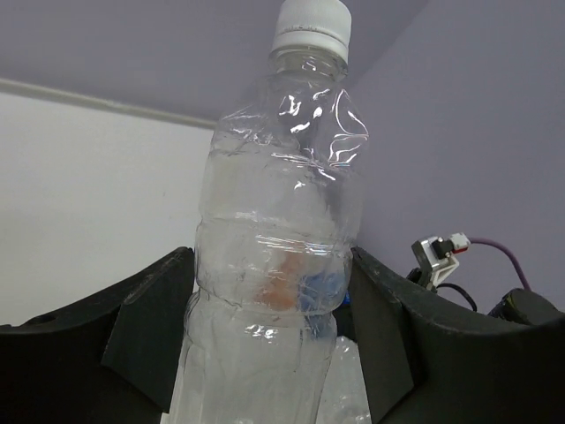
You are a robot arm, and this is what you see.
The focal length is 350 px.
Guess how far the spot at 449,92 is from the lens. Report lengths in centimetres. 75.6cm
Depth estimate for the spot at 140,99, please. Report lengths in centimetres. 70.6cm
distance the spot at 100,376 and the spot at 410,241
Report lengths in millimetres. 824mm
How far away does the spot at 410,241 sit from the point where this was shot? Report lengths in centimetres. 82.3cm
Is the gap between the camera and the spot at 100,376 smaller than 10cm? Yes
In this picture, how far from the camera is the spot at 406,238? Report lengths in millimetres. 830mm
